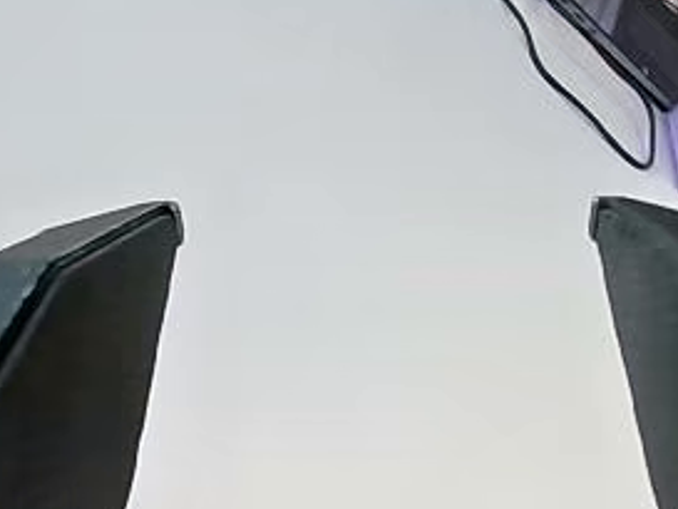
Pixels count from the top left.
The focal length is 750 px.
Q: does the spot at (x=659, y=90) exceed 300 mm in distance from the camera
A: yep
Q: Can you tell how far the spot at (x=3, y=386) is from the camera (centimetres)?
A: 6.5 cm
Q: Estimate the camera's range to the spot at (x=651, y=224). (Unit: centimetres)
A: 8.4 cm
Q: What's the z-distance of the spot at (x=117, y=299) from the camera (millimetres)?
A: 86 mm
